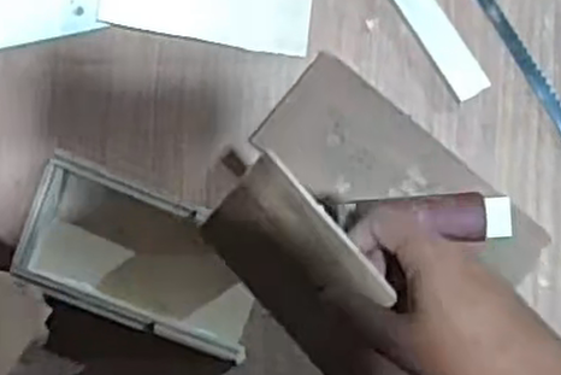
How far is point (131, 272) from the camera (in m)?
0.614
